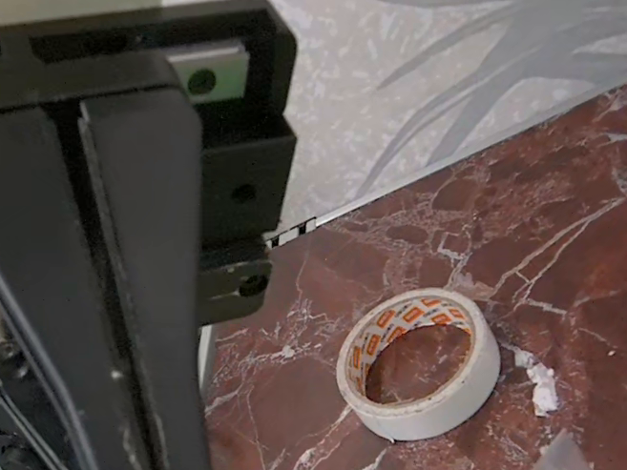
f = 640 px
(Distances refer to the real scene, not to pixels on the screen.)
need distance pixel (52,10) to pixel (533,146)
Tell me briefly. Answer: distance from pixel (52,10) to pixel (533,146) is roughly 45.7 cm
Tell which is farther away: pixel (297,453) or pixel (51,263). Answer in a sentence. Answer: As for pixel (297,453) and pixel (51,263), the farther away is pixel (297,453).
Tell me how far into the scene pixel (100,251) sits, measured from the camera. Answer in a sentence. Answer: The distance from the camera to pixel (100,251) comes out to 9.6 cm.
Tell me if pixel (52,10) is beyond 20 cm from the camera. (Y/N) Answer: N
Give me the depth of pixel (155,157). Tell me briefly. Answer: The distance from the camera to pixel (155,157) is 10.4 cm.
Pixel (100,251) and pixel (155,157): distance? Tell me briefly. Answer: The estimated distance from pixel (155,157) to pixel (100,251) is 1.7 cm.
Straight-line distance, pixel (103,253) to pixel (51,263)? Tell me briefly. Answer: Straight-line distance, pixel (103,253) to pixel (51,263): 0.8 cm.
